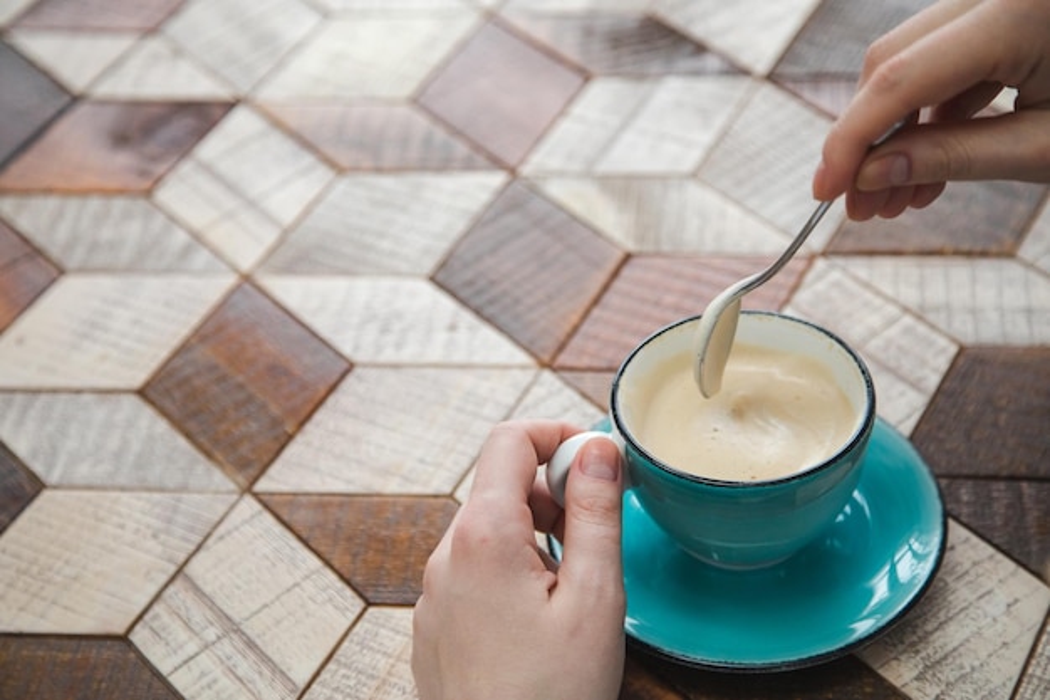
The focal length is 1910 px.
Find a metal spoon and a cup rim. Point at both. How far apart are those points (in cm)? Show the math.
Metal spoon: at (730, 302), depth ~ 65.8 cm
Cup rim: at (750, 484), depth ~ 62.9 cm
Difference in the image plane ~ 6.0 cm
Depth difference = 65.8 - 62.9 = 2.9 cm
Straight-line distance = sqrt(difference in the image plane**2 + depth difference**2) = sqrt(6.0**2 + 2.9**2) = 6.7 cm
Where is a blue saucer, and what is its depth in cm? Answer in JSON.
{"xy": [800, 585], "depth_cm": 68.3}
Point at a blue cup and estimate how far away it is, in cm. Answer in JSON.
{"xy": [722, 501], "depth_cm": 63.7}
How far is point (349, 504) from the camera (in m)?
0.775
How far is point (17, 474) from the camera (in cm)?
80.9
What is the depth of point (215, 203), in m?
0.929
